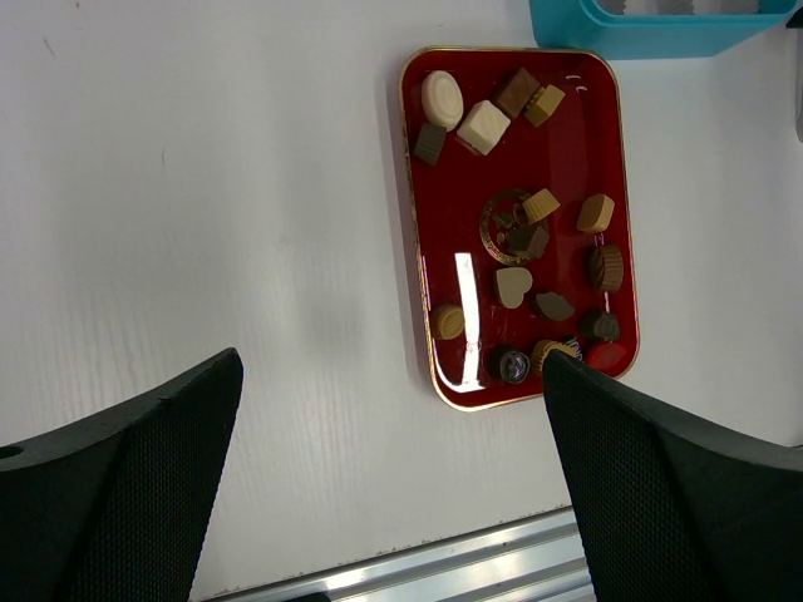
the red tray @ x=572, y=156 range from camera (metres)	0.36
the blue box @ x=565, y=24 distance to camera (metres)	0.33
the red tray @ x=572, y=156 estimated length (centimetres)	24
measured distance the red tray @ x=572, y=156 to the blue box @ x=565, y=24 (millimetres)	87
